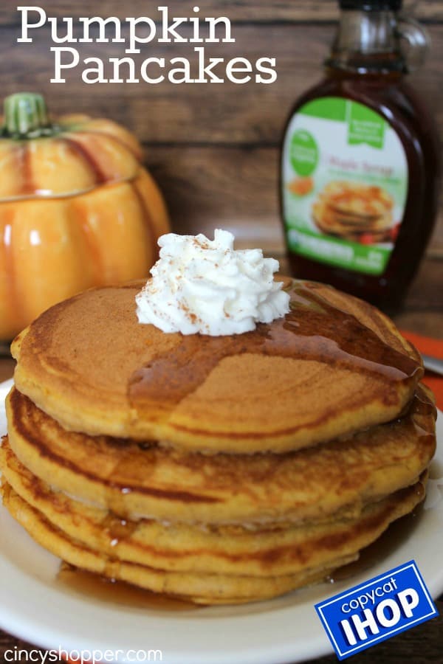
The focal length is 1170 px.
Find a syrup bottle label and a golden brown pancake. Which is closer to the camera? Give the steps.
Syrup bottle label: pixel (343, 185), depth: about 54.5 cm
Golden brown pancake: pixel (225, 474), depth: about 33.2 cm
Comparison: 33.2 < 54.5
Closer: golden brown pancake
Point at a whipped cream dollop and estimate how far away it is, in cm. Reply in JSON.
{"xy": [210, 287], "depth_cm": 36.7}
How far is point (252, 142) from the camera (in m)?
0.64
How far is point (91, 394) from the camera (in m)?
0.34
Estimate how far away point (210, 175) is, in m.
0.66
